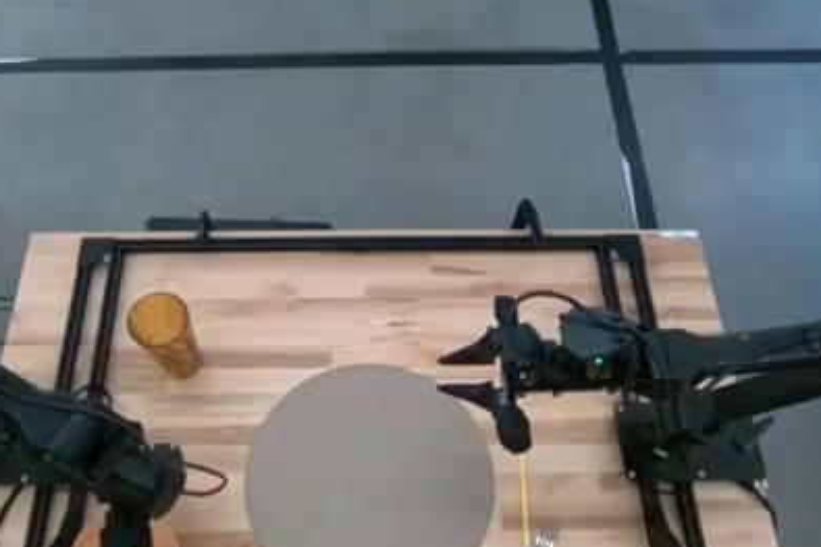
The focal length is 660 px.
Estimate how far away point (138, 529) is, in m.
0.822
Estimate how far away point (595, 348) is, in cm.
68.8
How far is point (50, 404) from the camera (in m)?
0.704
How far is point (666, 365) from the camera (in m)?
0.735
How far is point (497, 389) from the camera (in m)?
0.788
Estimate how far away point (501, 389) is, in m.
0.792
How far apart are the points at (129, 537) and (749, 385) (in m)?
0.798
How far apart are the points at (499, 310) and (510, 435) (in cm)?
16.0
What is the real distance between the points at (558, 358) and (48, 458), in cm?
57.3
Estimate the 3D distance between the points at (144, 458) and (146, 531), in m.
0.125
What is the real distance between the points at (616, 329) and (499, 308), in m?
0.160
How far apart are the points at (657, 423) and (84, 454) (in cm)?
74.2
